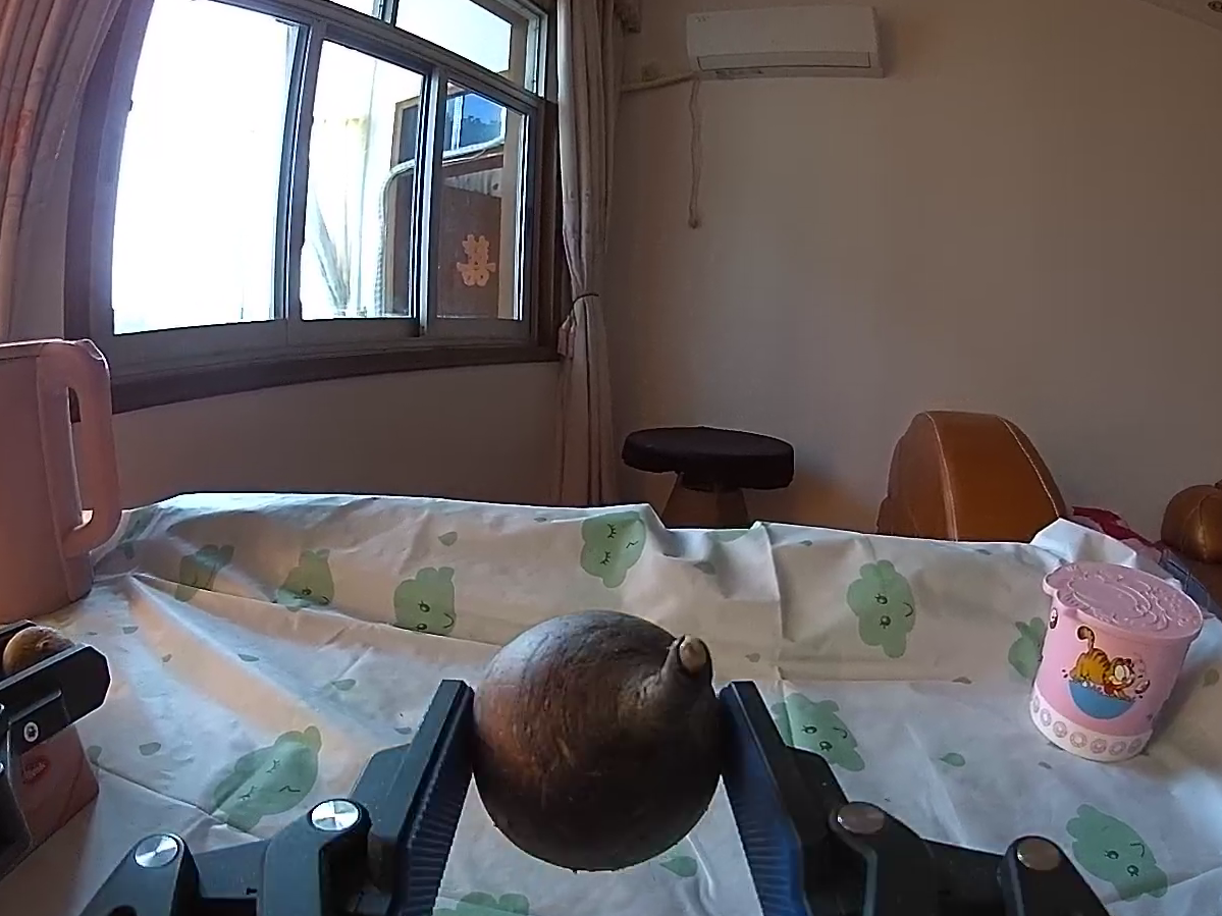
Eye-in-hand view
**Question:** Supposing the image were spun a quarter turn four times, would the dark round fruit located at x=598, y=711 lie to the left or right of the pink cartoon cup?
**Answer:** left

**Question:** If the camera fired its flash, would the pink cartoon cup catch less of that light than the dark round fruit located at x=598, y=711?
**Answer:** yes

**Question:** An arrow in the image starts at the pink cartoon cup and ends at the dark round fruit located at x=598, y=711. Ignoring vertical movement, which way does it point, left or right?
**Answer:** left

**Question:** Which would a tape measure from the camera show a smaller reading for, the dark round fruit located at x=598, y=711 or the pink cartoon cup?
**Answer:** the dark round fruit

